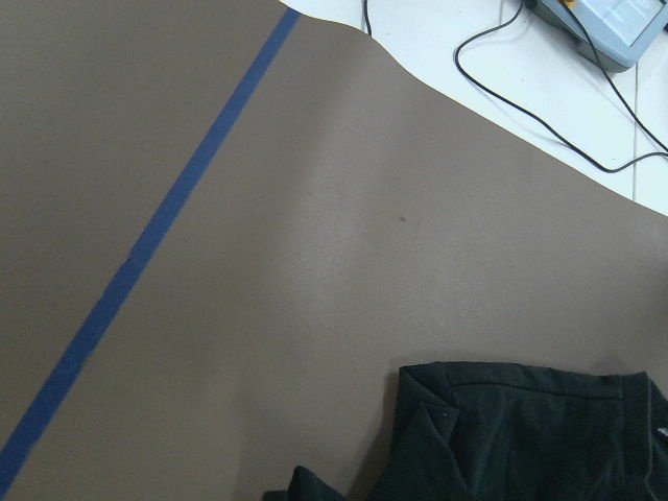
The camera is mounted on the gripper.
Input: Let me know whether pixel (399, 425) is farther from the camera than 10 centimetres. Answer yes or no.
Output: Yes.
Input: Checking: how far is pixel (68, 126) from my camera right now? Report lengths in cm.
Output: About 25.1 centimetres.
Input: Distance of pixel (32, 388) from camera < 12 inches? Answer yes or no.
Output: Yes.
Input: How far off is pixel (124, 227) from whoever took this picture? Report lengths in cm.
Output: About 24.1 centimetres.
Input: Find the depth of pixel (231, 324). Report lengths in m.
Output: About 0.240 metres.
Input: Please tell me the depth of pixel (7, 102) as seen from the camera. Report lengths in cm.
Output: About 24.5 centimetres.
